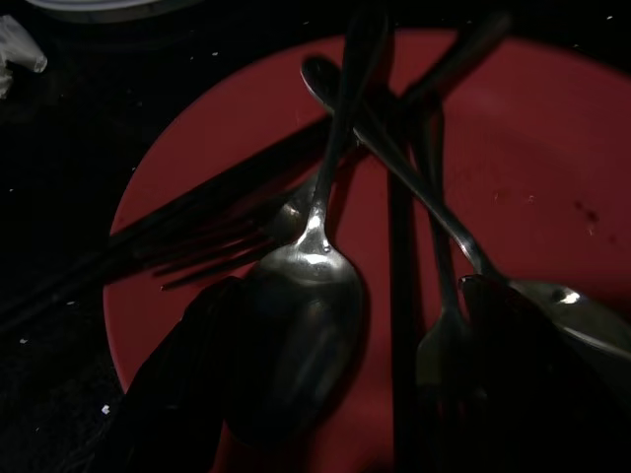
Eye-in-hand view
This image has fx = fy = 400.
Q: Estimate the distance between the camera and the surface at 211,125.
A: 17.4 centimetres.
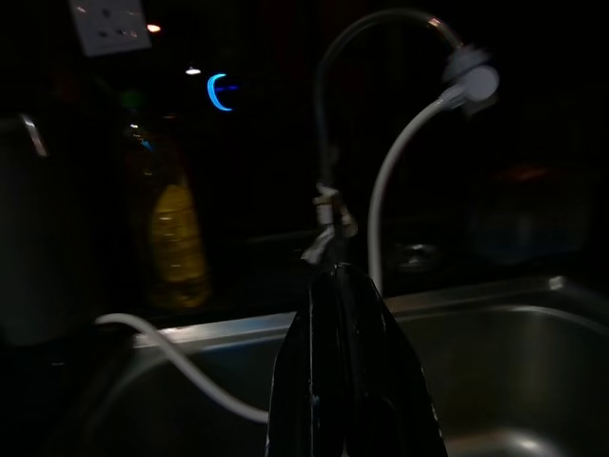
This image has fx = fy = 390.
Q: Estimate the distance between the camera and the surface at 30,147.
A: 38.7 centimetres.
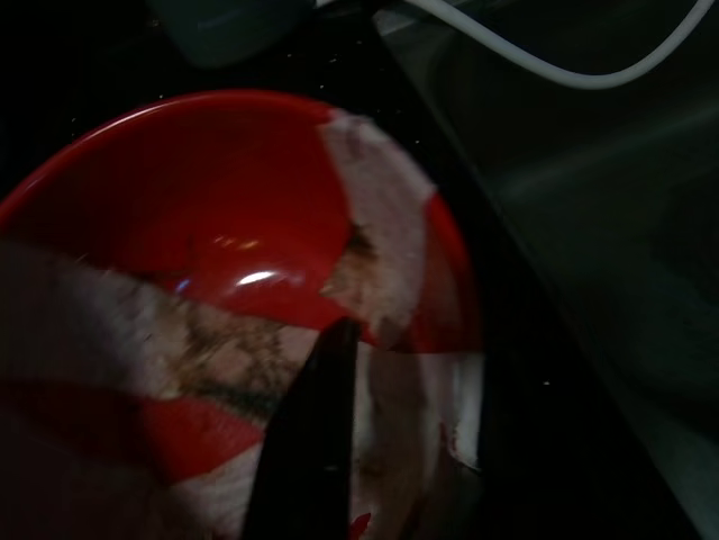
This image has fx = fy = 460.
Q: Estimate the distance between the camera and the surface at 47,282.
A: 12.0 centimetres.
